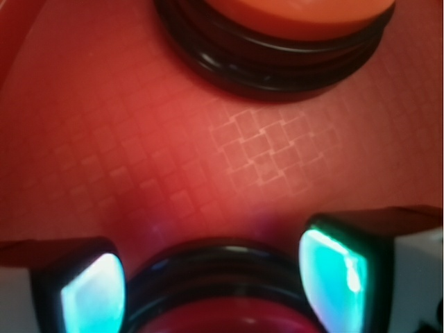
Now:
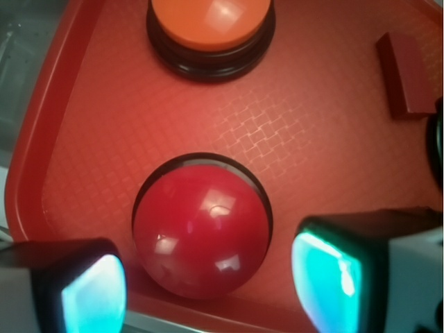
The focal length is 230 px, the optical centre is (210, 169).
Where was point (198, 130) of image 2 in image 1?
[237, 159]
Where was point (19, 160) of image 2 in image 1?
out of view
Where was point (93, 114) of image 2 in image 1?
[40, 105]
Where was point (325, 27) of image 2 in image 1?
out of view
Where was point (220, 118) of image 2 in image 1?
[280, 141]
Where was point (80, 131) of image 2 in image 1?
[16, 135]
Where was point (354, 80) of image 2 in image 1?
out of view
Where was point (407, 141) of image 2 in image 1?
out of view
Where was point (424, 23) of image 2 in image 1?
out of view
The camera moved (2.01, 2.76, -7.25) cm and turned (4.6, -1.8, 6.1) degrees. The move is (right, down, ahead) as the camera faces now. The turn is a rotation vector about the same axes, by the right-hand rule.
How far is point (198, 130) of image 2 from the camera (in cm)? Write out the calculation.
In image 1: (237, 159)
Lens distortion: small
Corrected for the turn = (237, 159) rotated by (-4.6, 1.8, -6.1) degrees = (244, 174)
Parallax in x = 244 − 198 = 46 px
Pixels from centre = 244 − 210 = 34 px
Depth = (focal length × move right − pixels from centre × move ahead) / parallax = (230 × 2.01 − 34 × (-7.25)) / 46 = (462.3 − (-246.5)) / 46 = 708.8 / 46 = 15.4 cm
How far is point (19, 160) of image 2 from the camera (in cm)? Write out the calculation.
In image 1: out of view, so can't triangulate
Depth ≈ 13.7 cm
